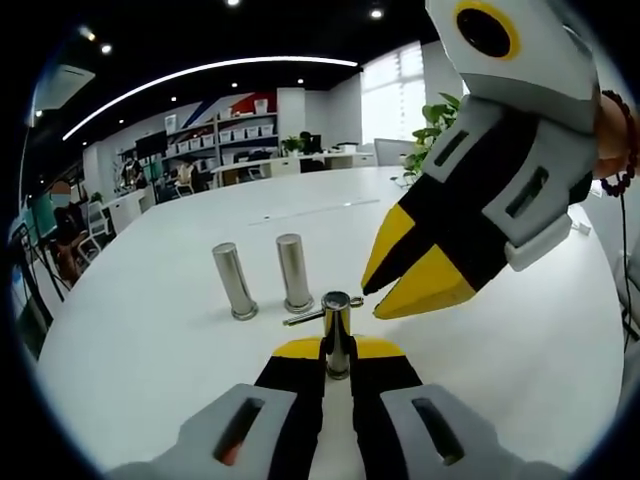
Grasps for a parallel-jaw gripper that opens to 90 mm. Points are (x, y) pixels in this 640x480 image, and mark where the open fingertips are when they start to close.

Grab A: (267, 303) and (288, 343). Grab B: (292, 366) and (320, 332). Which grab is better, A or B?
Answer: B

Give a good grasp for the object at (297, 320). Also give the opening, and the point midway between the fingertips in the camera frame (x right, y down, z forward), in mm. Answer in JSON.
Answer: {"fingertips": [[304, 333], [308, 367]], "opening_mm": 26, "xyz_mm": [-16, 62, 113]}

